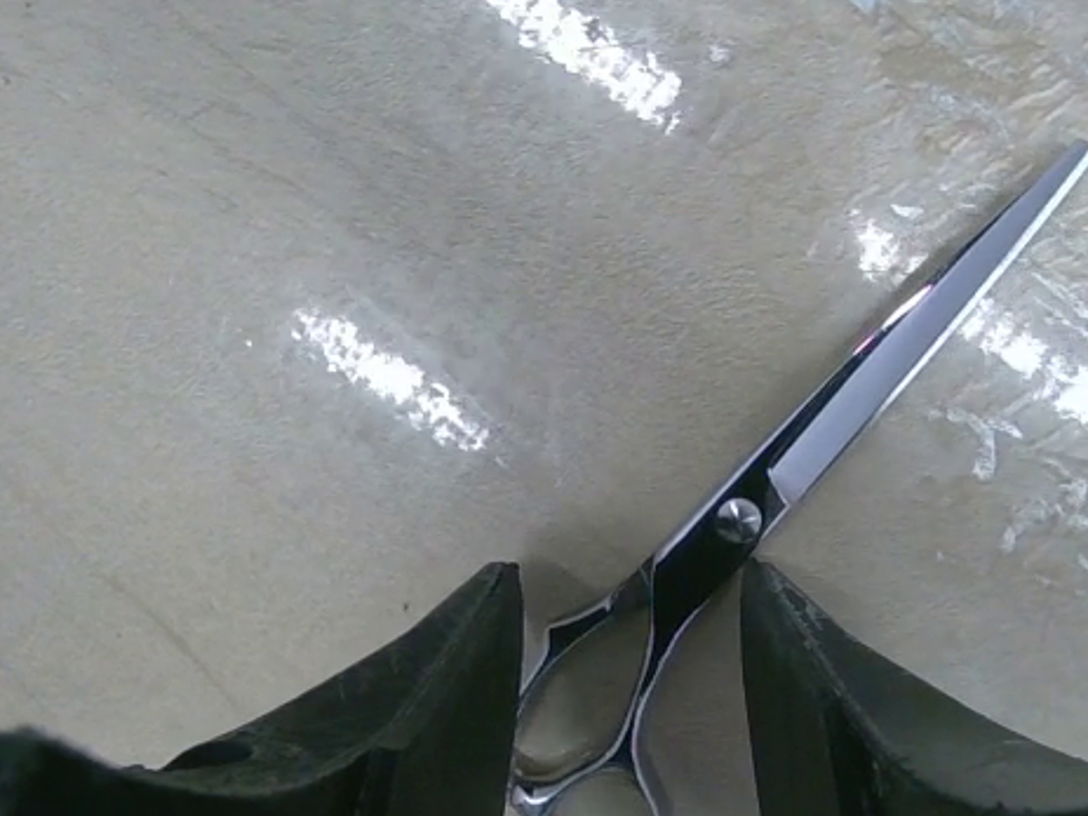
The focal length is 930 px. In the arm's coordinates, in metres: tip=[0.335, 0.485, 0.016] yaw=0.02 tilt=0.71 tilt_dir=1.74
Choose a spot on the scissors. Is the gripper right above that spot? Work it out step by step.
Scissors: pixel (689, 570)
Spot straight below the gripper: (632, 574)
Error right in the image: about 0.010 m
Error up in the image: about 0.001 m
Image right, in the arm's axes = (cos(yaw), sin(yaw)) = (cos(0.02), sin(0.02)) = (1.000, 0.020)
Image up, in the arm's axes = (-sin(yaw), cos(yaw)) = (-0.020, 1.000)
Move = error right * image right + error up * image up = 0.010 * (1.000, 0.020) + 0.001 * (-0.020, 1.000) = (0.010, 0.001) m
New position = tip + move = (0.335, 0.485) + (0.010, 0.001) = (0.345, 0.486) m
Length of the move = sqrt(0.010^2 + 0.001^2) = 0.010 m
Lined up (within 0.02 m)? 0.010 < 0.02, so yes
